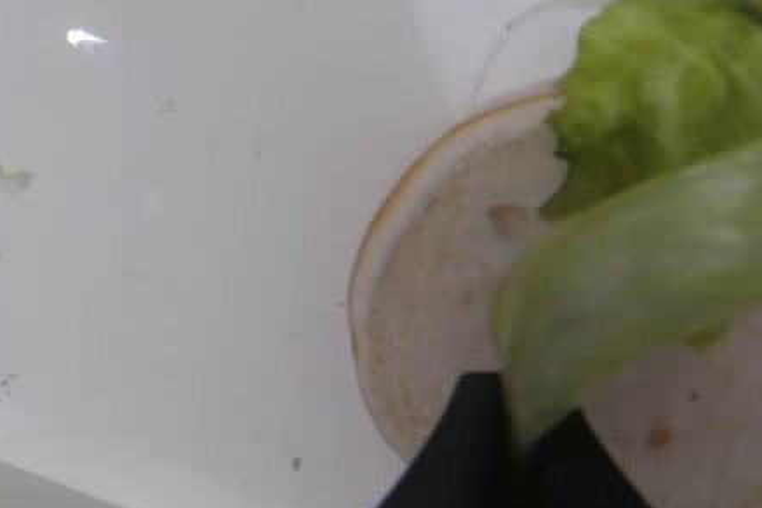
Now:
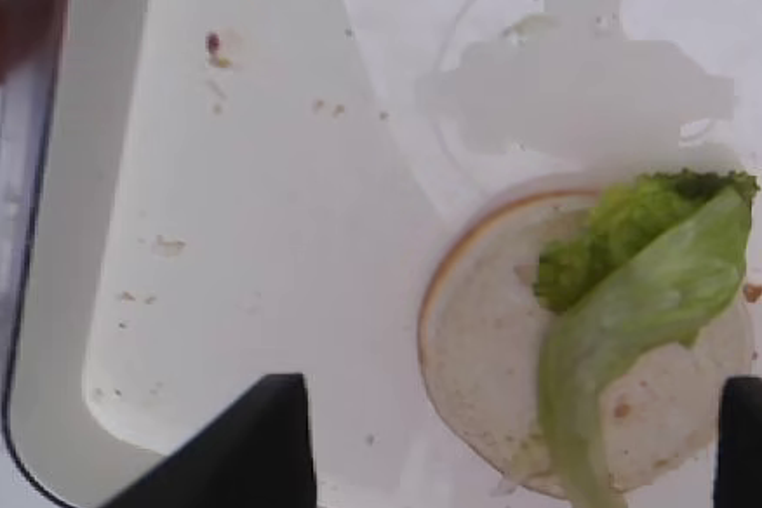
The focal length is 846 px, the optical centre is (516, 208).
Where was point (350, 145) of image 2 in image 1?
[250, 23]
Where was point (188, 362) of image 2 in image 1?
[49, 346]
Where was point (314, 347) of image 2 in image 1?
[214, 329]
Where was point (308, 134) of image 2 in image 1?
[189, 7]
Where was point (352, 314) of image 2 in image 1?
[265, 281]
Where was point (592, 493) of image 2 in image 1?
out of view
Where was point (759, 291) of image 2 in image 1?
out of view
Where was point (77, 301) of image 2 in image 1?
out of view
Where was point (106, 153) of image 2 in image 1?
out of view
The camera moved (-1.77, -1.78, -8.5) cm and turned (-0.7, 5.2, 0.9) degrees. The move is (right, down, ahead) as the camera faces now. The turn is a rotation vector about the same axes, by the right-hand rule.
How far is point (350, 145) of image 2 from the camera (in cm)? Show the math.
Same point in image 1: (250, 23)
Lens distortion: small
Without the rotation = (250, 23) rotated by (0.7, -5.2, -0.9) degrees = (159, 11)
Shift in x = 159 − 350 = -191 px
Pixels from centre = 159 − 516 = -357 px
Depth = (focal length × move right − pixels from centre × move ahead) / shift = (846 × (-1.77) − (-357) × (-8.5)) / (-191) = (-1497.42 − 3034.5) / (-191) = -4531.92 / (-191) = 23.7 cm
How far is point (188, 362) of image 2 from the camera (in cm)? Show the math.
Same point in image 1: (49, 346)
Lens distortion: small
Without the rotation = (49, 346) rotated by (0.7, -5.2, -0.9) degrees = (-53, 351)
Shift in x = -53 − 188 = -241 px
Pixels from centre = -53 − 516 = -569 px
Depth = (focal length × move right − pixels from centre × move ahead) / shift = (846 × (-1.77) − (-569) × (-8.5)) / (-241) = (-1497.42 − 4836.5) / (-241) = -6333.92 / (-241) = 26.3 cm
